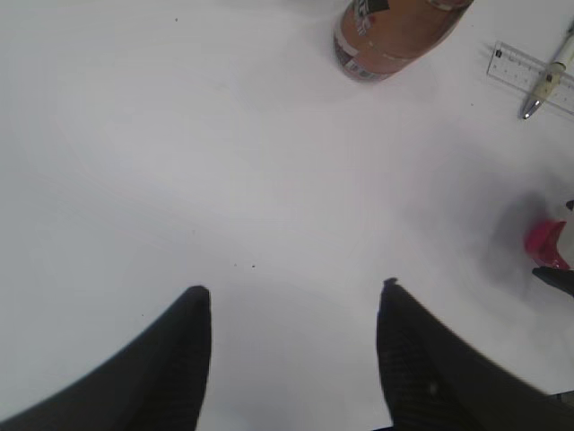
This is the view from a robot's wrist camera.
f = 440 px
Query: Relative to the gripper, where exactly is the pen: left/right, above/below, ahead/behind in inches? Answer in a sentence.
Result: The move that takes the tool tip to the pen, in its own frame, is 8 inches right, 1 inch up and 11 inches forward.
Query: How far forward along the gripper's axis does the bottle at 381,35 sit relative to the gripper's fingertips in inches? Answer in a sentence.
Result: The remaining forward travel before the fingers are even with the bottle at 381,35 is 7 inches.
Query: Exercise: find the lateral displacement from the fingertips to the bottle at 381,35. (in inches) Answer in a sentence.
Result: The side-to-side move that centers the gripper on the bottle at 381,35 is 2 inches right.
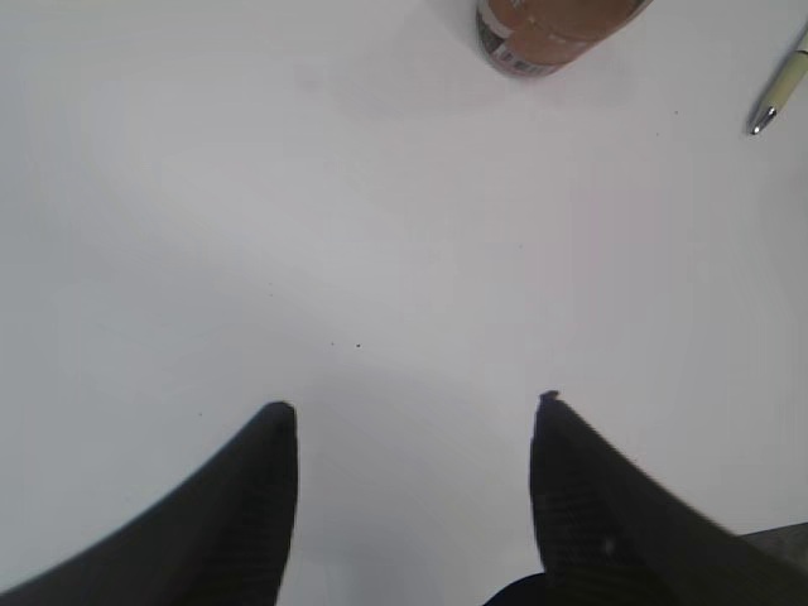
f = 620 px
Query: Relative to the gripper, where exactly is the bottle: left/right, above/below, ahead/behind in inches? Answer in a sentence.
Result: The move that takes the tool tip to the bottle, in its own frame, is 2 inches right, 3 inches up and 7 inches forward.
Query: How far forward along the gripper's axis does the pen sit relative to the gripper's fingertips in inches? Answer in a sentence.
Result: The remaining forward travel before the fingers are even with the pen is 10 inches.
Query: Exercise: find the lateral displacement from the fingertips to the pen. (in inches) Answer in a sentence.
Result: The side-to-side move that centers the gripper on the pen is 8 inches right.
